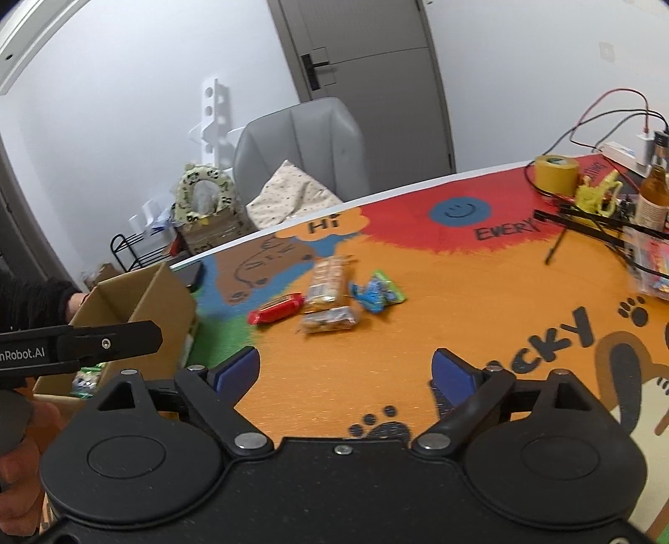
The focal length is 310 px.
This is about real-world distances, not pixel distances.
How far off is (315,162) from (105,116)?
1.68 meters

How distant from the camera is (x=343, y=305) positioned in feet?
1.10

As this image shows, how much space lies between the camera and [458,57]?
1.23 meters

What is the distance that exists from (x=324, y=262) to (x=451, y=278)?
149mm

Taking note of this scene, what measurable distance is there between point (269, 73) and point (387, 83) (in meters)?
0.69

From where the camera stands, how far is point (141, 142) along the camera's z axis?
1579 mm

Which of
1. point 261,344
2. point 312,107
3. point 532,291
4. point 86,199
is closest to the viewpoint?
point 532,291

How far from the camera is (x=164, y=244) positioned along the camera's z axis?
2031mm

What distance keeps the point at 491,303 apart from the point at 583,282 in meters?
0.11

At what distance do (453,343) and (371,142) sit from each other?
1.77 meters

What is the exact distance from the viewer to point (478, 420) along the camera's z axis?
0.06m

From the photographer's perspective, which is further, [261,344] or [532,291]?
[261,344]

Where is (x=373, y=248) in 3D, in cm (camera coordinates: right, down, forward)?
(3.9, -3.6, 41.0)

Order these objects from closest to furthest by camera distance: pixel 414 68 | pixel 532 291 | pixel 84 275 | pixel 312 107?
pixel 532 291
pixel 312 107
pixel 414 68
pixel 84 275

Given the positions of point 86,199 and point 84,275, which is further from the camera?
point 84,275

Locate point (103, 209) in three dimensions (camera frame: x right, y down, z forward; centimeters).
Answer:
(-179.8, -49.6, 178.7)

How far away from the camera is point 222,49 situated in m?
1.35

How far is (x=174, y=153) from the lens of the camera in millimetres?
1667

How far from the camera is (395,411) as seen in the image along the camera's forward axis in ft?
0.74

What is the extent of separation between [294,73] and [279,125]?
0.82 m

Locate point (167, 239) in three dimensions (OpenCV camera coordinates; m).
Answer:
(-1.296, -0.266, 2.020)

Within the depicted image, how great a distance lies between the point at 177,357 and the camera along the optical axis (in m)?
0.30

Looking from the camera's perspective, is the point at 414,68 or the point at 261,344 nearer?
the point at 261,344
